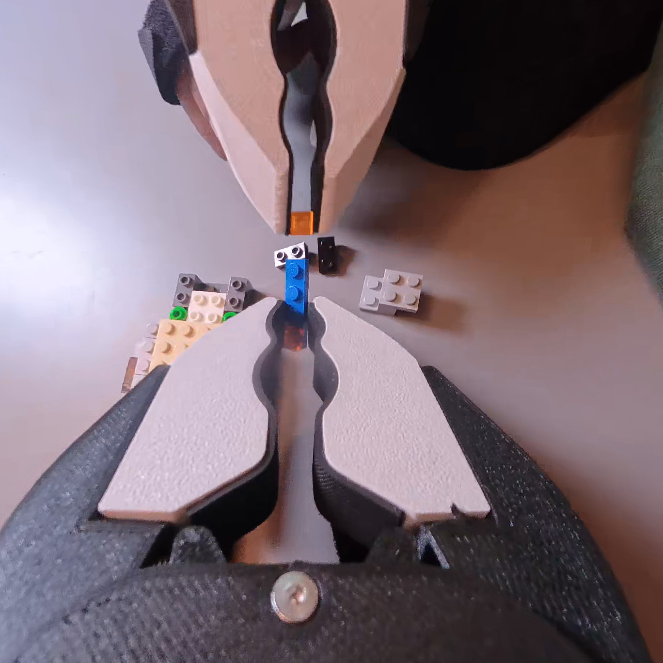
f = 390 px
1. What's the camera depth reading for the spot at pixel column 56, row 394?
~17.1 cm
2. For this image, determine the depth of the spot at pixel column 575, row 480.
~15.7 cm
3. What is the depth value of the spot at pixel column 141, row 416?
~7.8 cm
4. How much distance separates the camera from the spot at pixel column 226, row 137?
~11.7 cm
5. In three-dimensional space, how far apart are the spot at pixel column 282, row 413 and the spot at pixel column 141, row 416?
~9.2 cm
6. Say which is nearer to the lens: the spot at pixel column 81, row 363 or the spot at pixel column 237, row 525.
The spot at pixel column 237, row 525
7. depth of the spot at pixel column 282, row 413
~16.7 cm
